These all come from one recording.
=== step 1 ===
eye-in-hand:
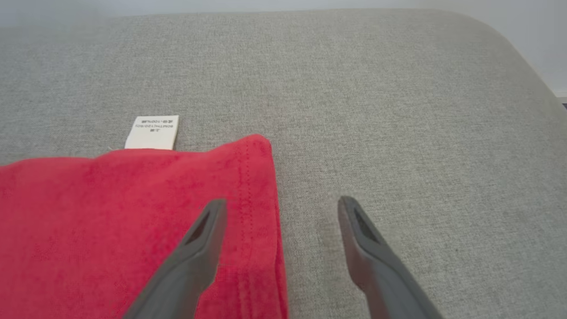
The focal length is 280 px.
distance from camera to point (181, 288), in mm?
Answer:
Around 70 mm.
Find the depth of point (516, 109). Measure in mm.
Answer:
About 219 mm from the camera.
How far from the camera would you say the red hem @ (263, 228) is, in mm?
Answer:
It's 140 mm away.
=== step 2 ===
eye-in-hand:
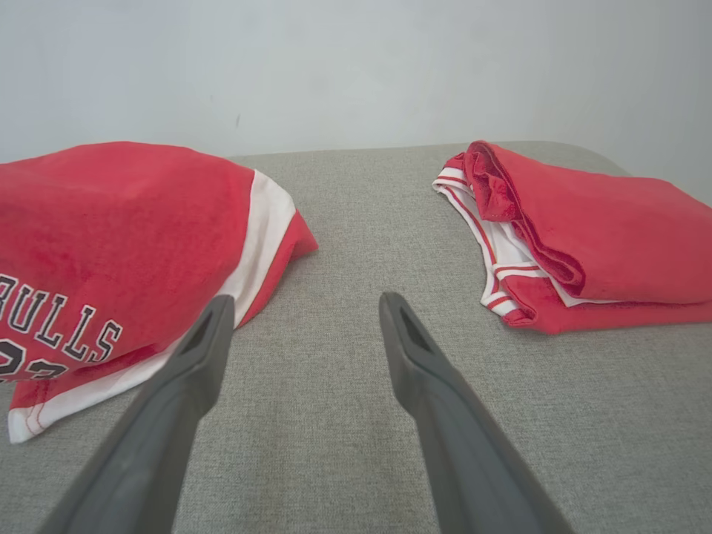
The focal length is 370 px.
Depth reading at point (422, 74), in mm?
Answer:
560 mm, roughly.
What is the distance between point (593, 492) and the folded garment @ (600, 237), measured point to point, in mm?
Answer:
Just about 146 mm.
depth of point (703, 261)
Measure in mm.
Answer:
About 233 mm from the camera.
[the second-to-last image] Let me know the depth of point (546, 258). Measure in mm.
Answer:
Close to 144 mm.
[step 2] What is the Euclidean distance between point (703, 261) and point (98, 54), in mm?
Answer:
About 707 mm, straight-line.
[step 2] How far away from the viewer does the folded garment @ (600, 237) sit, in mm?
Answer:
About 235 mm.
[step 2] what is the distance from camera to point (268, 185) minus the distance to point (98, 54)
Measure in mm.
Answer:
Just about -251 mm.
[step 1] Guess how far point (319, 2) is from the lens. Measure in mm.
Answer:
It's roughly 431 mm from the lens.
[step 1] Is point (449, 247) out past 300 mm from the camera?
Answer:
No.
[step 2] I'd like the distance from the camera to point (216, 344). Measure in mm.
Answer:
Approximately 87 mm.
